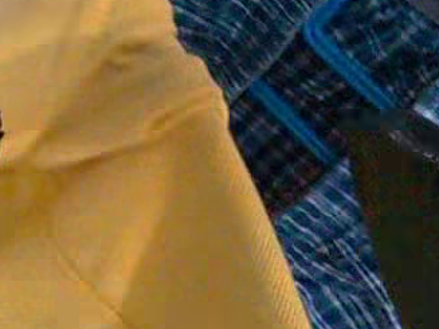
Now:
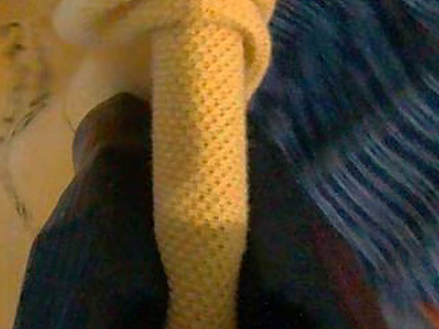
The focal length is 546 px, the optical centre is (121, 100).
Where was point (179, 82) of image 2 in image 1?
moved
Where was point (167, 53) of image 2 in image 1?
moved
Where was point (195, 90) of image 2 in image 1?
moved
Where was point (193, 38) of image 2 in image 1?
moved
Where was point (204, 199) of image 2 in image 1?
moved
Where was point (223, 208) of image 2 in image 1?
moved
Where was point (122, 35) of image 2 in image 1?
moved
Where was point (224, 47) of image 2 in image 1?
moved
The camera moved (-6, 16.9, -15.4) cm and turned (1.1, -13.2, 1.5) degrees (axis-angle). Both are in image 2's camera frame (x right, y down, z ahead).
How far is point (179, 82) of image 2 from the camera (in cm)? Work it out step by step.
Same point in image 1: it moved, so can't triangulate
Depth ≈ 6.0 cm
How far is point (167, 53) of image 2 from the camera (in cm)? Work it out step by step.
Same point in image 1: it moved, so can't triangulate
Depth ≈ 6.2 cm
